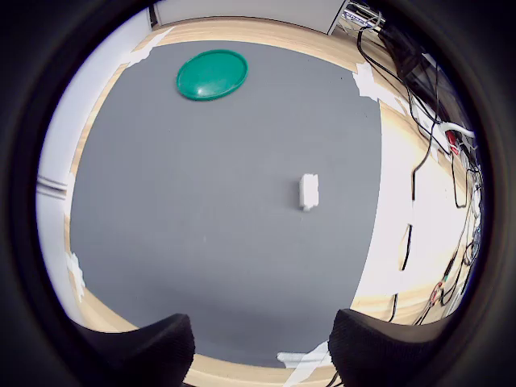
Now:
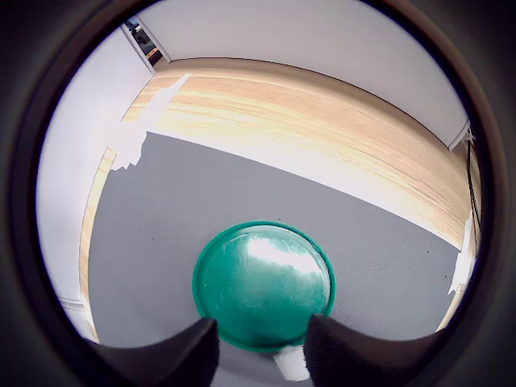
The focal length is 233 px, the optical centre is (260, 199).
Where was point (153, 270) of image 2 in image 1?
[152, 88]
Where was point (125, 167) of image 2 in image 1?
[137, 62]
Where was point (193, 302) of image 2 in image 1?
[174, 90]
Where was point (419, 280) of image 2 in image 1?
[312, 72]
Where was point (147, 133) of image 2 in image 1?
[153, 47]
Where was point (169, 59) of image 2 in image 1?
[161, 24]
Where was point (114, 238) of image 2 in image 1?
[124, 91]
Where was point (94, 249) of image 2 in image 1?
[102, 111]
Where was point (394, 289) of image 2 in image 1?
[290, 71]
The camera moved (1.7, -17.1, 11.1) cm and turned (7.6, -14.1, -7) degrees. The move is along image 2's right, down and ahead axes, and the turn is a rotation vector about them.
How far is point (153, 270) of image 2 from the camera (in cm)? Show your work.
Same point in image 1: (152, 88)
Lens distortion: too large to triangulate
Depth ~ 14.1 cm
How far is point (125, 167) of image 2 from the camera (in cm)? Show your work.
Same point in image 1: (137, 62)
Lens distortion: too large to triangulate
Depth ~ 16.9 cm
